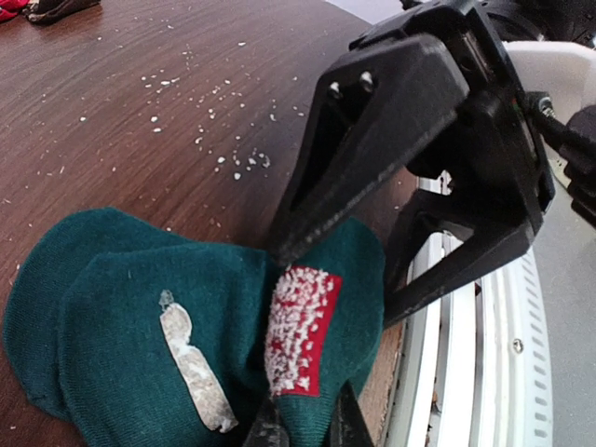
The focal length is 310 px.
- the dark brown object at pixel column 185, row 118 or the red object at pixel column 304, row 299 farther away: The dark brown object
